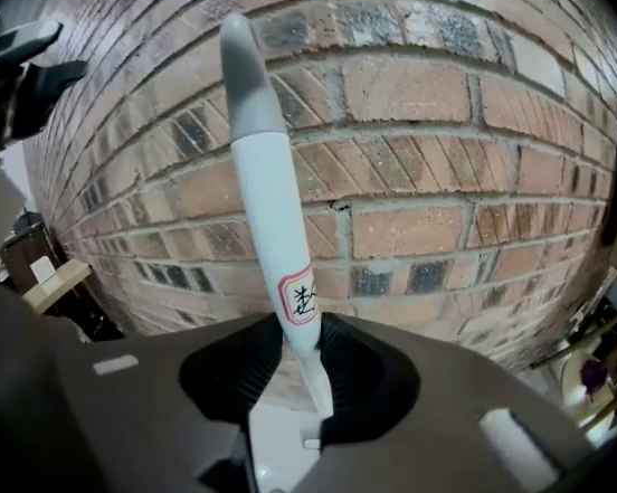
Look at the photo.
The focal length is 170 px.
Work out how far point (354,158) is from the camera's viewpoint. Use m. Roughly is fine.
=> Its depth is about 0.12 m.
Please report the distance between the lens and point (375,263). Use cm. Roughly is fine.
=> It's about 17 cm away.
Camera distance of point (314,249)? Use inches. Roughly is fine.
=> Roughly 7 in from the viewpoint.
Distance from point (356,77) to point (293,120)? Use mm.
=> Roughly 58 mm.
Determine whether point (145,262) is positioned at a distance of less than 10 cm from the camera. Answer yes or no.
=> No
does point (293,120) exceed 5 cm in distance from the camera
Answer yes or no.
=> Yes
